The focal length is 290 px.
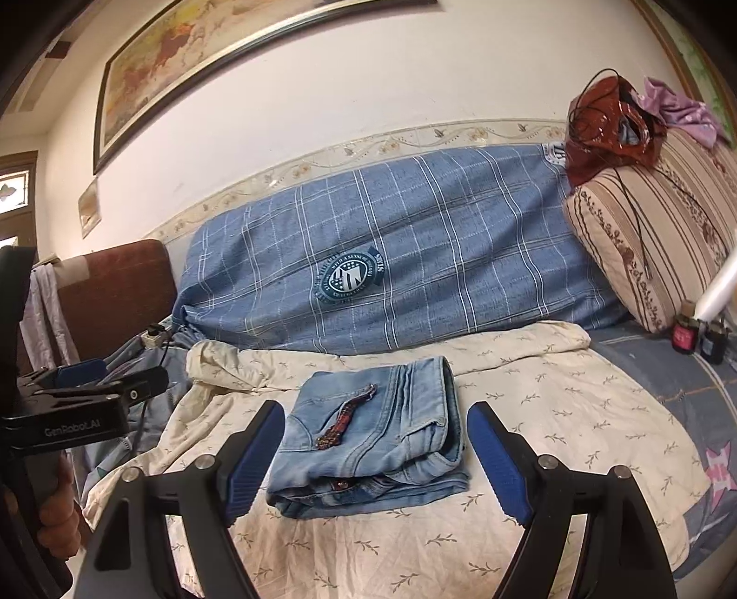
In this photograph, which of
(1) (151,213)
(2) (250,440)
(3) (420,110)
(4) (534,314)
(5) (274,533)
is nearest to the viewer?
(2) (250,440)

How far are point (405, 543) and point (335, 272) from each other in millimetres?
524

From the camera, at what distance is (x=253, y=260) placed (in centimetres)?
68.2

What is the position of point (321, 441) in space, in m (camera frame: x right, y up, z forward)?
(-0.051, -0.150, 0.274)

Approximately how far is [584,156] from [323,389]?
2.232ft

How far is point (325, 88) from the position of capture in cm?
80.3

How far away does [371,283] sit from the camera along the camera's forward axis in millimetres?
596

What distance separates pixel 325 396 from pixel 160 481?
0.33 metres

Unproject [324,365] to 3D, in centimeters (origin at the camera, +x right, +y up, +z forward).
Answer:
(-9.1, -13.5, 57.7)

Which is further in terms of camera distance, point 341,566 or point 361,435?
point 361,435

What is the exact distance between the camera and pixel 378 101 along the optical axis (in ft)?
2.62

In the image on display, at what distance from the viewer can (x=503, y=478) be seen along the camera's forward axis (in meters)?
0.07

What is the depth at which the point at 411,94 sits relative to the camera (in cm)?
77.7

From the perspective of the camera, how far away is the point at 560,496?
0.05m

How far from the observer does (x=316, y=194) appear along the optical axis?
67.0 cm

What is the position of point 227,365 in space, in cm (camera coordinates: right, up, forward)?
(-30.8, -13.8, 55.6)

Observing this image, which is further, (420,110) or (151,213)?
(151,213)

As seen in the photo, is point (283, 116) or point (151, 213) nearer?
point (283, 116)

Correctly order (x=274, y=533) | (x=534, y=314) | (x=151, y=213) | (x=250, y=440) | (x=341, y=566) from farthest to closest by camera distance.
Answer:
(x=151, y=213) → (x=534, y=314) → (x=274, y=533) → (x=341, y=566) → (x=250, y=440)

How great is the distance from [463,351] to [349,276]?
0.28 meters

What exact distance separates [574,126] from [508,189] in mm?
236

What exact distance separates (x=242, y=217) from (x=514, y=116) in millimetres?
935

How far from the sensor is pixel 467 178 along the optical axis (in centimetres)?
57.6
